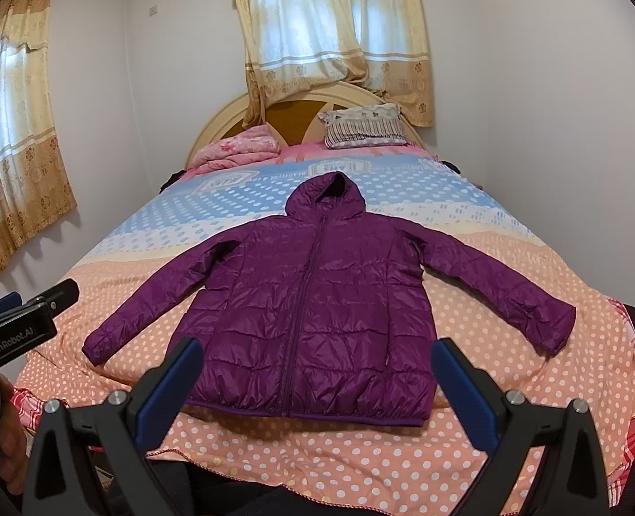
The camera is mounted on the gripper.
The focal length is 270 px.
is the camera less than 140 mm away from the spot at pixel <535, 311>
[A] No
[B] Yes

A

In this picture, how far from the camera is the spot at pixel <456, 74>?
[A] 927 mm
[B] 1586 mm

B

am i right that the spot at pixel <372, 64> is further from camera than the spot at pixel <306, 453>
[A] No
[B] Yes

B

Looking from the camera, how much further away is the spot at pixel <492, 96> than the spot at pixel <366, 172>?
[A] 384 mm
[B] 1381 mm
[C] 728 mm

A

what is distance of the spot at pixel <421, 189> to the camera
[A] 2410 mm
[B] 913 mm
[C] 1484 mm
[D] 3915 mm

B

